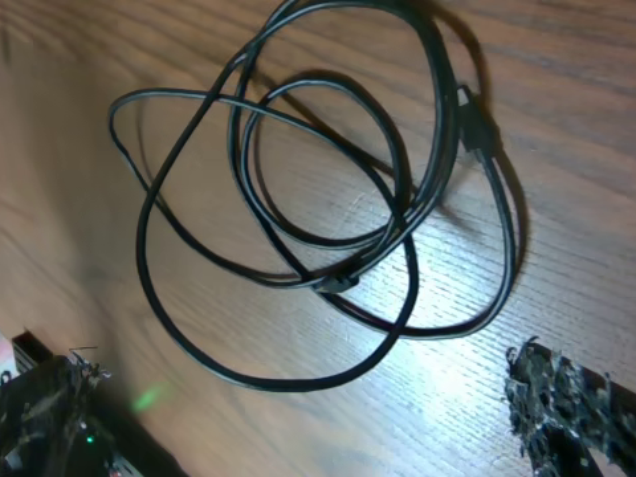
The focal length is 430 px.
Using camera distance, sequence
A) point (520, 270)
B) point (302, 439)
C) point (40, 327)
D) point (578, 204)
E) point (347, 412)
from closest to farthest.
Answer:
point (578, 204) → point (520, 270) → point (347, 412) → point (302, 439) → point (40, 327)

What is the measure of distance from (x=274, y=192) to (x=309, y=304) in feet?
0.242

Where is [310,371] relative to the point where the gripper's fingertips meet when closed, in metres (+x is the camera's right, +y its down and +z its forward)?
(0.002, 0.056, 0.199)

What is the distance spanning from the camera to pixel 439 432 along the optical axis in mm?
255

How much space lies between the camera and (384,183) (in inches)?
8.47

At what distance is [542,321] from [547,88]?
102 millimetres

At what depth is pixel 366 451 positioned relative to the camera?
0.289 metres

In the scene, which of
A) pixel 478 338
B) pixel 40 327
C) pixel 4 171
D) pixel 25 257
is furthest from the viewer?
pixel 40 327

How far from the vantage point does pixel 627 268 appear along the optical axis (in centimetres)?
18.2

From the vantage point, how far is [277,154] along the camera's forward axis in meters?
0.250

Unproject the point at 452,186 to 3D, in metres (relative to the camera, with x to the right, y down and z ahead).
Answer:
(0.062, -0.024, 0.206)

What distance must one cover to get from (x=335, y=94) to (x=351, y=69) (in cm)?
1.5

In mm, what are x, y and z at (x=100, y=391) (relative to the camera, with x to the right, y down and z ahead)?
(-257, 180, 485)

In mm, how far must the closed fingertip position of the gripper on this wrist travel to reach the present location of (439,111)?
148

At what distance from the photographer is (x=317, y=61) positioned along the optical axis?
0.723ft

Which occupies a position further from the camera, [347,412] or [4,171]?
[4,171]

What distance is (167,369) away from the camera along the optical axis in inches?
15.35

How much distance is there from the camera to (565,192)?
184 mm

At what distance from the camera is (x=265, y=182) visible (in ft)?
0.858

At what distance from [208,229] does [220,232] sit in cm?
1.2

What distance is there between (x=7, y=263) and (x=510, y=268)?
578mm

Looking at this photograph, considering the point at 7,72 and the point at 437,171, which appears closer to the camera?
the point at 437,171

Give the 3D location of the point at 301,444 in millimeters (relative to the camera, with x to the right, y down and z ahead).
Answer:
(-13, 155, 323)

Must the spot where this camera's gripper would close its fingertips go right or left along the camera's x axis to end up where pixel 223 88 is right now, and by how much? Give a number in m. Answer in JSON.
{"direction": "left", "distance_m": 0.050}

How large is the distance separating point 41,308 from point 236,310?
34.0cm

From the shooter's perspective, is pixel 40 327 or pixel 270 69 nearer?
pixel 270 69

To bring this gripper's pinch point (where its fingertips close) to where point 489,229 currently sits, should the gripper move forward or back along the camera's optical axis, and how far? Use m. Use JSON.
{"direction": "forward", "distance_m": 0.109}
